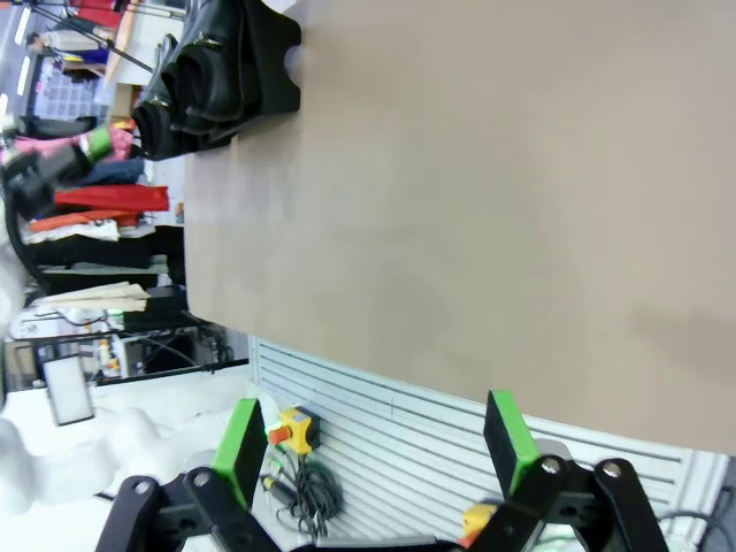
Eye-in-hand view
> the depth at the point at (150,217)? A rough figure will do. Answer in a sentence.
In this image, the depth of the point at (150,217) is roughly 76 in.
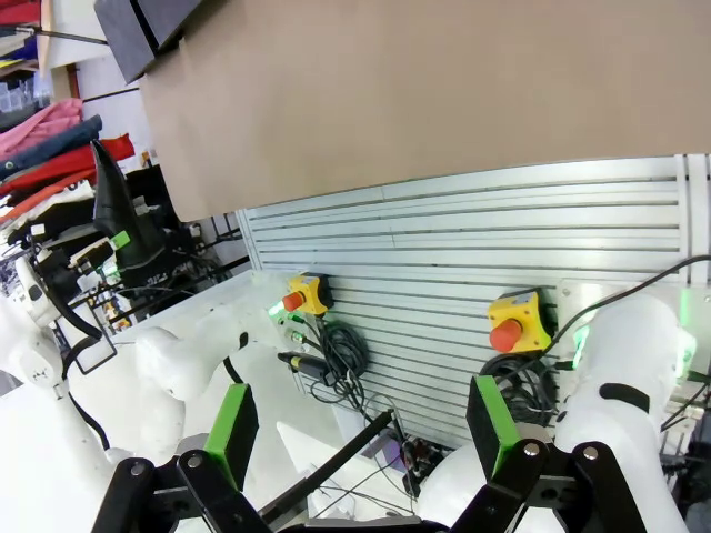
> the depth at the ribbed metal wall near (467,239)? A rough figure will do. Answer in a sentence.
In this image, the depth of the ribbed metal wall near (467,239) is roughly 24 in.
